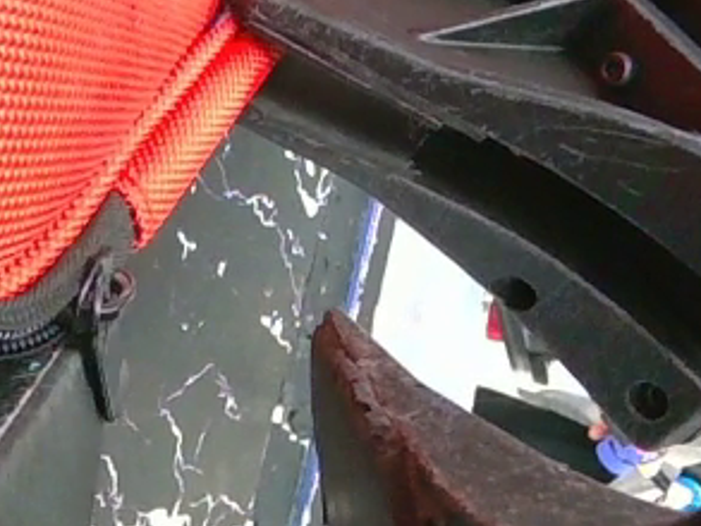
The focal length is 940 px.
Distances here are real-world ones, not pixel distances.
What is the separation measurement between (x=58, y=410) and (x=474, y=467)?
4.6 centimetres

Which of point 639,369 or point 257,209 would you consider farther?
point 257,209

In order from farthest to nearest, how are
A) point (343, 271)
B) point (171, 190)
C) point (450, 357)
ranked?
point (450, 357)
point (343, 271)
point (171, 190)

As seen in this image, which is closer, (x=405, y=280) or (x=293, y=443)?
(x=293, y=443)

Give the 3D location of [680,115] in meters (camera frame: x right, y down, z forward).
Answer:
(0.064, -0.029, 0.191)

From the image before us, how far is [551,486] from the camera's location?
8.4 cm

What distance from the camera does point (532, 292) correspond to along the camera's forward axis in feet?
0.66

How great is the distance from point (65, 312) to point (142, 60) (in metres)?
0.04

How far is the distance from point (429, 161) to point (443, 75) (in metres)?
0.02

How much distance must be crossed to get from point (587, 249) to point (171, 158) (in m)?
0.09

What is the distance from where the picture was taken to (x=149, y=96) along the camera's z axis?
0.14 metres

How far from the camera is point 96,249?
12.0 centimetres

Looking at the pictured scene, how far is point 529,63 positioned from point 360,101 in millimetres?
36

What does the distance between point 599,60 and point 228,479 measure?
261mm

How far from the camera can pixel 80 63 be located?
4.37 inches

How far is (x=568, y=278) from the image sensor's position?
19.3cm

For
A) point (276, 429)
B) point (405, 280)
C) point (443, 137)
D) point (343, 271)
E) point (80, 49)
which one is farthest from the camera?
point (405, 280)

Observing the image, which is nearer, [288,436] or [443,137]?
[443,137]

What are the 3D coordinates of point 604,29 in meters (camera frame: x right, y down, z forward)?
(0.052, -0.049, 0.201)

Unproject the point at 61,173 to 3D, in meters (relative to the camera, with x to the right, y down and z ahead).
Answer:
(-0.035, -0.011, 0.110)

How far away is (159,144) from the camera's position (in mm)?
139

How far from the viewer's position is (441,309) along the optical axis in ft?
2.61

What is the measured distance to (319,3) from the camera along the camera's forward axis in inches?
6.75
